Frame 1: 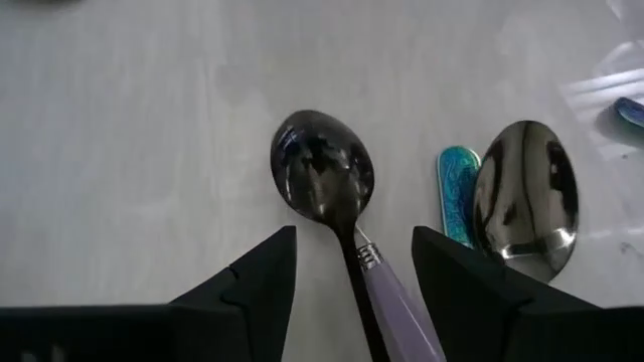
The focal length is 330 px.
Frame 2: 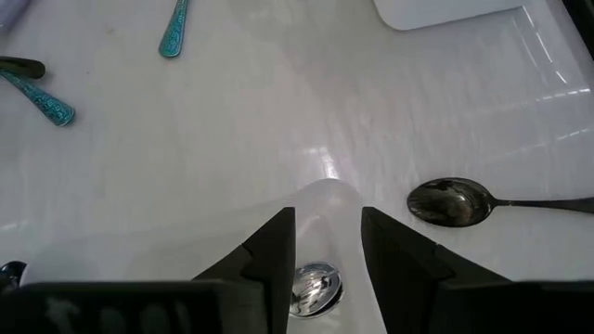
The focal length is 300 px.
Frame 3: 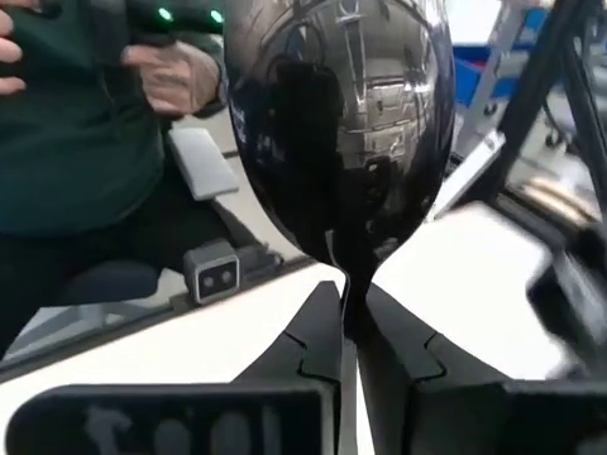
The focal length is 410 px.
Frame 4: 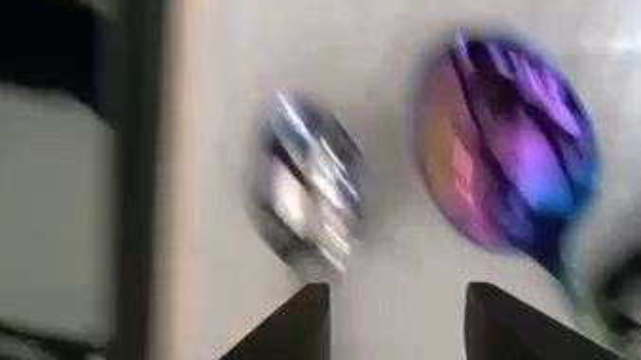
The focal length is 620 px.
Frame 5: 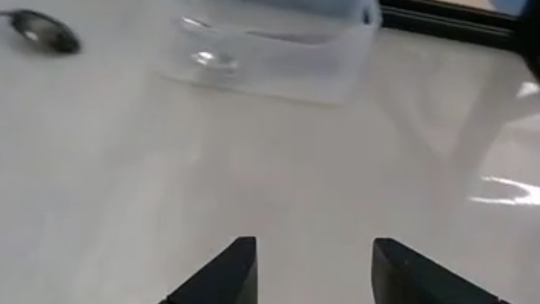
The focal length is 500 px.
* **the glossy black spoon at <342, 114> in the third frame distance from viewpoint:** 8.2 cm
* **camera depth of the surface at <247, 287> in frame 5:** 8.3 cm
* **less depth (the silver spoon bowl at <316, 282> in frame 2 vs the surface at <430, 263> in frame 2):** The surface at <430, 263> in frame 2
